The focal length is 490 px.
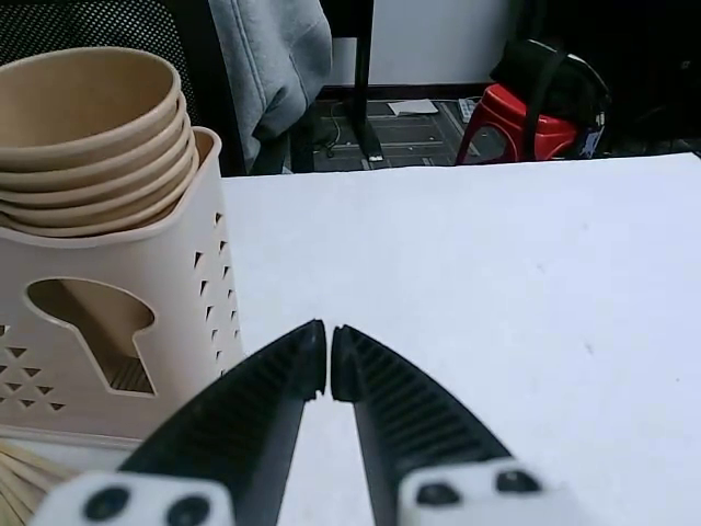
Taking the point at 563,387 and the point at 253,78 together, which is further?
the point at 253,78

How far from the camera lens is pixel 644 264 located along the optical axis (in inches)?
15.36

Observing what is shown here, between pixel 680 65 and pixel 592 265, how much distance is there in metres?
1.440

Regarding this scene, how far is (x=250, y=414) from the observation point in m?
0.097

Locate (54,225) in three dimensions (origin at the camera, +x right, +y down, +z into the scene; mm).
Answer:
(-99, -12, 160)

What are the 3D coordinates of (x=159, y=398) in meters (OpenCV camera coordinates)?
(-0.093, 0.062, 0.228)

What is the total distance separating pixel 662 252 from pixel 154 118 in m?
0.395

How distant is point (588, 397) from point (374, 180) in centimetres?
25.6

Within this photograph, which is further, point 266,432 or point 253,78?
point 253,78

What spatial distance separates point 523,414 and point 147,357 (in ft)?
0.685

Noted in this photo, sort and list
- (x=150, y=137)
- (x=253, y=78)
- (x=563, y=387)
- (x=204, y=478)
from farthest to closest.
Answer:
1. (x=253, y=78)
2. (x=563, y=387)
3. (x=150, y=137)
4. (x=204, y=478)

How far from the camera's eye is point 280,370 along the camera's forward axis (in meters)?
0.113

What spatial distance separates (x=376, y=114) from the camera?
188.7cm

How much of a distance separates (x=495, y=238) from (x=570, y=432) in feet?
0.556

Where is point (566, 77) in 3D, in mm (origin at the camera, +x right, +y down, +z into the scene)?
(470, -426, 1136)

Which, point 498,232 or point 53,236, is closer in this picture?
point 53,236

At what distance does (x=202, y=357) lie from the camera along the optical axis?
0.219 metres

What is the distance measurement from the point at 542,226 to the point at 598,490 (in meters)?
0.220

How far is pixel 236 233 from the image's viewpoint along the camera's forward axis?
398mm

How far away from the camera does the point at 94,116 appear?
0.662 feet

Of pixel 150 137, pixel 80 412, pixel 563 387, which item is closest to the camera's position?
pixel 150 137

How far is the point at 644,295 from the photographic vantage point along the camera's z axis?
1.202 feet

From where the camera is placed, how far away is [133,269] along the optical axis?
17.0 centimetres
